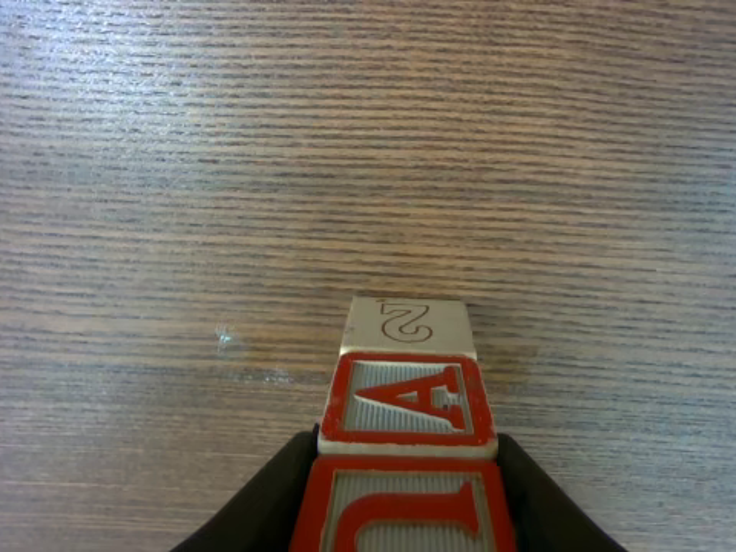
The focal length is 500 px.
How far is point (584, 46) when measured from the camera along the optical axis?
111 mm

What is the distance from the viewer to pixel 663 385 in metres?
0.138

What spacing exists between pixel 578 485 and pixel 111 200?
0.160 meters

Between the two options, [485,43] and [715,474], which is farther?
[715,474]

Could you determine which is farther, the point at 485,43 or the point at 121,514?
the point at 121,514

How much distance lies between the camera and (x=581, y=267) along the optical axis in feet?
0.422

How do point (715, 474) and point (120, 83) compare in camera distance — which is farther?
point (715, 474)

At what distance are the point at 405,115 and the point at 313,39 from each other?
1.07 inches

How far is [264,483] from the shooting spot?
0.239 feet

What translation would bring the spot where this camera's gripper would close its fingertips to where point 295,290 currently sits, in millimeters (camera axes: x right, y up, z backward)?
(-27, 31, -43)

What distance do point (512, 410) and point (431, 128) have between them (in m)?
0.085

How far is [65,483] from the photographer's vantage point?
0.549 feet

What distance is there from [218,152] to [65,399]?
0.299 feet

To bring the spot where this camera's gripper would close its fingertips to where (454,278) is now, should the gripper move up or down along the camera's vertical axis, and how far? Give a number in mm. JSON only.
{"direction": "up", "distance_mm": 34}

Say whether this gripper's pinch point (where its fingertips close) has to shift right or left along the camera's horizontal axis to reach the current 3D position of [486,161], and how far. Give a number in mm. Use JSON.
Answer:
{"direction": "right", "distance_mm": 22}

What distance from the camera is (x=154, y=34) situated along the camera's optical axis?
118 mm

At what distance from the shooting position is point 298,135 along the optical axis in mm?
124

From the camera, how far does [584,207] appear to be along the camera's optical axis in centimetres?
12.3

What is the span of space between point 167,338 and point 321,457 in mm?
80

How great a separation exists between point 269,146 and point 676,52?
9.9 cm

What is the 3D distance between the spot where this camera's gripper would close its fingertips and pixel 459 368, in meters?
0.021

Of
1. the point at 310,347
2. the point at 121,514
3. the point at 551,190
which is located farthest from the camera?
the point at 121,514

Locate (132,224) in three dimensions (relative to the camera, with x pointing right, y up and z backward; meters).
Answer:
(-0.061, 0.013, -0.135)

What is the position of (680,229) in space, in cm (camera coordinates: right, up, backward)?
(8.1, 1.2, -12.3)

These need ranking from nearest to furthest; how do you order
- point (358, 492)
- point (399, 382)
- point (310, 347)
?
point (358, 492), point (399, 382), point (310, 347)

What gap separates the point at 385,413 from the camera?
90mm

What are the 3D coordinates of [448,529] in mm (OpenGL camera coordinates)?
(11, -36, -69)
